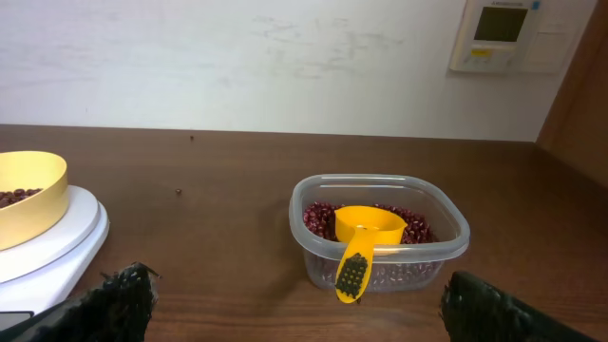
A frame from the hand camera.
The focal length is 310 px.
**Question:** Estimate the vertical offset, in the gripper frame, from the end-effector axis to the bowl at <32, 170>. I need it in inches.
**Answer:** down: 2.6 inches

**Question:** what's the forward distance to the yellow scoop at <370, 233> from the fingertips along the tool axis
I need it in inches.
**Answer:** ~5.7 inches

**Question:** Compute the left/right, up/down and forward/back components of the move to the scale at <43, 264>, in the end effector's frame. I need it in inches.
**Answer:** left: 8.9 inches, down: 4.5 inches, forward: 5.3 inches

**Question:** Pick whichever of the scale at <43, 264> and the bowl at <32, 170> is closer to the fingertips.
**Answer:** the scale

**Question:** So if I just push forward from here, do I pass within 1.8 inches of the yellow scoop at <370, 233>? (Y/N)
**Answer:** N

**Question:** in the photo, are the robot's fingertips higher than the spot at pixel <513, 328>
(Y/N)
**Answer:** Y

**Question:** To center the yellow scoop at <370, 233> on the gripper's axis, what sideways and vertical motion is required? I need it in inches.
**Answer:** right: 2.3 inches, down: 3.4 inches

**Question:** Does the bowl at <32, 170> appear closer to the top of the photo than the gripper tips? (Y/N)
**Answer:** Y

